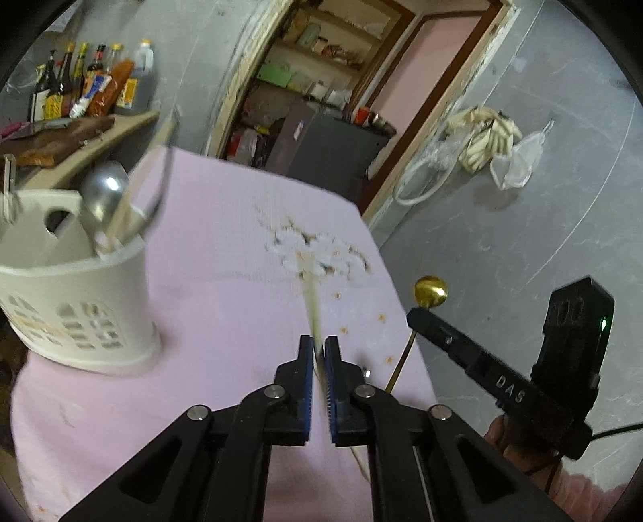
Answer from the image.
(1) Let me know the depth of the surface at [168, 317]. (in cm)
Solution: 20.9 cm
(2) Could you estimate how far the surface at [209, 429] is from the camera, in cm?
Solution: 6.0 cm
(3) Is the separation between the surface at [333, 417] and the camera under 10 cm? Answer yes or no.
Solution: yes
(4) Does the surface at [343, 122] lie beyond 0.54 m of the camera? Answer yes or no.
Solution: yes
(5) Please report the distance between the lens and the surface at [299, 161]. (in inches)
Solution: 45.1 in
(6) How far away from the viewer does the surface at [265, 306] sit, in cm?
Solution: 27.4 cm
